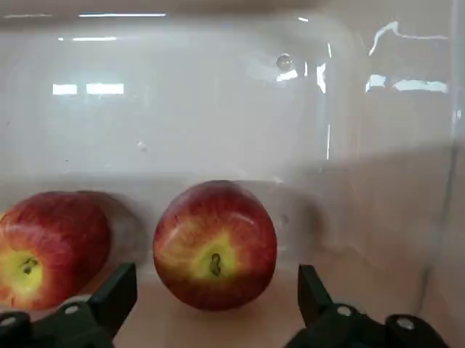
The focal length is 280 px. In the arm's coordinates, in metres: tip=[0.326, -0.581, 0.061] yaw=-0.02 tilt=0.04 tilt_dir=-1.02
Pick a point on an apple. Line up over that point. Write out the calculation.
Apple: at (215, 248)
Going straight down, the gripper lands at: (218, 269)
Gap right in the picture ≈ -0.001 m
Gap up in the picture ≈ 0.014 m
Picture right, in the arm's axes = (cos(yaw), sin(yaw)) = (cos(-0.02), sin(-0.02)) = (1.000, -0.020)
Picture up, in the arm's axes = (-sin(yaw), cos(yaw)) = (0.020, 1.000)
Move = gap right × picture right + gap up × picture up = -0.001 × (1.000, -0.020) + 0.014 × (0.020, 1.000) = (-0.001, 0.014) m
Target = tip + move = (0.326, -0.581) + (-0.001, 0.014) = (0.325, -0.567) m
Length of the move = √((-0.001)² + 0.014²) = 0.014 m
Lined up before the move (within 0.02 m)? 0.014 < 0.02, so yes
